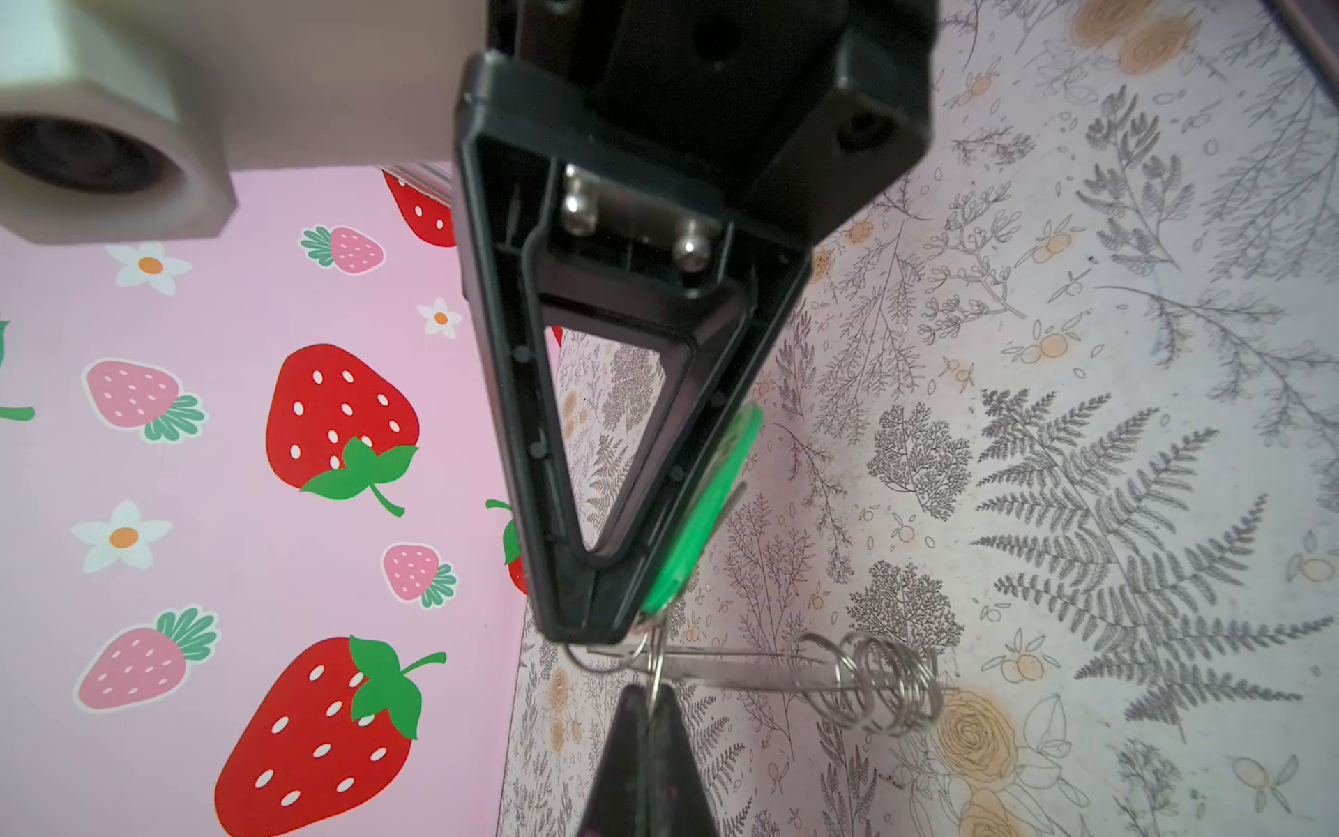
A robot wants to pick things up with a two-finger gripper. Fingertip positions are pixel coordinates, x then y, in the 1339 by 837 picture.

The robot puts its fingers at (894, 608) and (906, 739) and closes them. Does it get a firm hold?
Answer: No

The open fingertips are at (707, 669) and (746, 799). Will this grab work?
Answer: No

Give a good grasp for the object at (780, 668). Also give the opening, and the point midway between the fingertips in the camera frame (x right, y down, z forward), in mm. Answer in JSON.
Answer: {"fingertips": [[809, 608], [818, 726]], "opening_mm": 65, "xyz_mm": [107, 137, 305]}

